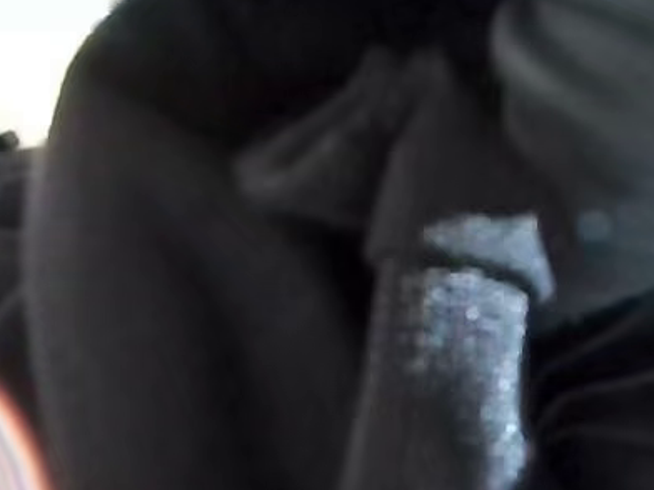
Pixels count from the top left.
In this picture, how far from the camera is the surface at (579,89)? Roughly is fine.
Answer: Approximately 6 centimeters.
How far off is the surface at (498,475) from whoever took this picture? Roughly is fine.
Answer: Approximately 6 centimeters.
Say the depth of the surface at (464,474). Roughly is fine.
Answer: Approximately 6 centimeters.
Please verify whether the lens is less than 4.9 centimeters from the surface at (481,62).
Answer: No.
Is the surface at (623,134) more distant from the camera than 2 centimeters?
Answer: Yes.
